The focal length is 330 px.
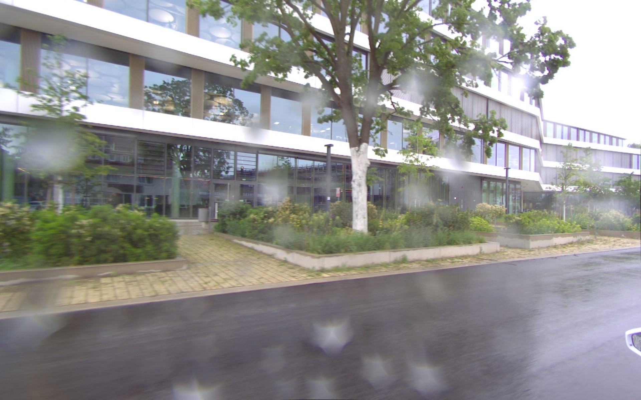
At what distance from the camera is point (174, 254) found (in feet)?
23.4

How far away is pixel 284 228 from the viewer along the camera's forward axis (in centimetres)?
1003

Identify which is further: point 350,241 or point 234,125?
point 234,125

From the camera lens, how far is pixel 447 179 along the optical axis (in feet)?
121

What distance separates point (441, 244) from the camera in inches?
371

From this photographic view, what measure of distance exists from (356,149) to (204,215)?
6439 millimetres

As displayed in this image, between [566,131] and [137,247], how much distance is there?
80.2 m

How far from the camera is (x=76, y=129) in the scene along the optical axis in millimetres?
10057

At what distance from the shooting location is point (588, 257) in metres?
9.64

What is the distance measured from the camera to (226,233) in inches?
465

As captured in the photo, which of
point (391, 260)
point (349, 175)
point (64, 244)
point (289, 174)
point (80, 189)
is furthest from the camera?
point (289, 174)

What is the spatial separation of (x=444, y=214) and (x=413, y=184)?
974 cm

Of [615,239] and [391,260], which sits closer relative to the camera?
[391,260]

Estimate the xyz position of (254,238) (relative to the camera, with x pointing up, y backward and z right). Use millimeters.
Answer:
(-1127, -10562, -2196)

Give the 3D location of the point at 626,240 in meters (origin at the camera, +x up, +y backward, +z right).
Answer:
(-1.65, -14.96, 13.83)

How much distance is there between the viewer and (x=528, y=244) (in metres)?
12.5

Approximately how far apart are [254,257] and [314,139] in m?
18.3

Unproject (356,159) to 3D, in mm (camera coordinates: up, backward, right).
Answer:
(1400, -11264, 1143)

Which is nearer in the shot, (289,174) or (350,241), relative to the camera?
(350,241)

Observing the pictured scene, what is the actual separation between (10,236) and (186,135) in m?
14.4

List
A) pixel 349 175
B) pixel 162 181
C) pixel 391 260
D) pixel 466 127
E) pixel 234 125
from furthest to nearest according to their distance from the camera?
pixel 162 181, pixel 234 125, pixel 466 127, pixel 349 175, pixel 391 260

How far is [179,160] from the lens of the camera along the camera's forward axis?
3338 centimetres

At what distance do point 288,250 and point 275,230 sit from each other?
2.20 meters
